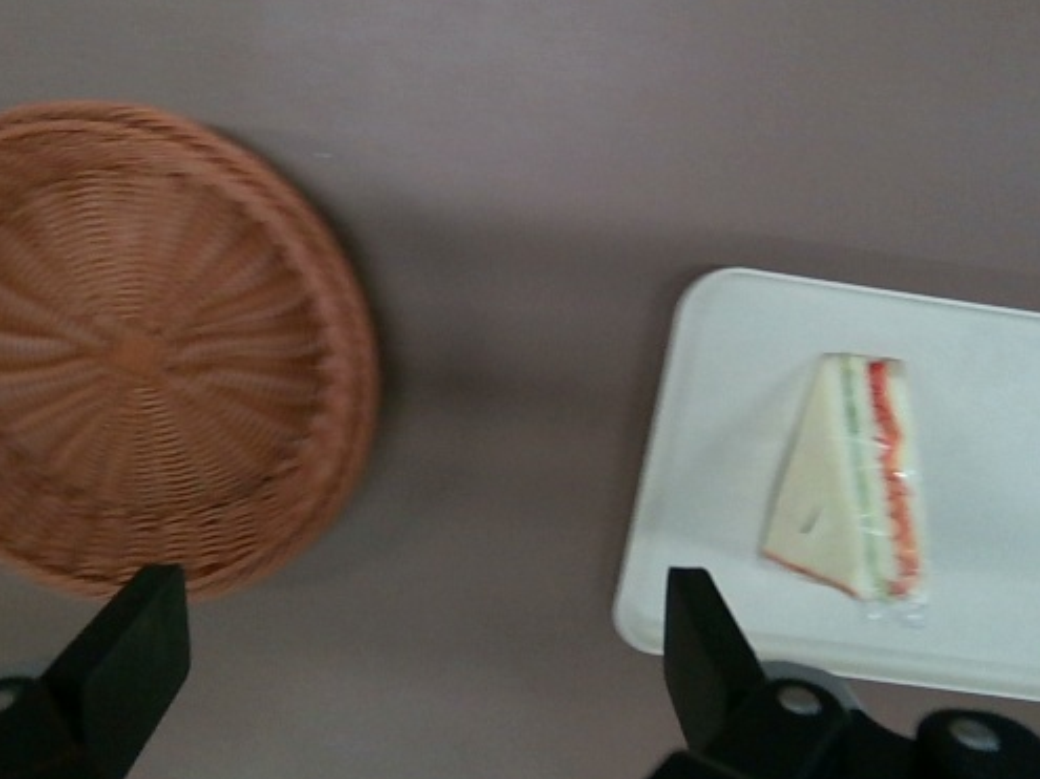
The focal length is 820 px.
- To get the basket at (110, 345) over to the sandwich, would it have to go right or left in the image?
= right
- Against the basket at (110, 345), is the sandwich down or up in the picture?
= down
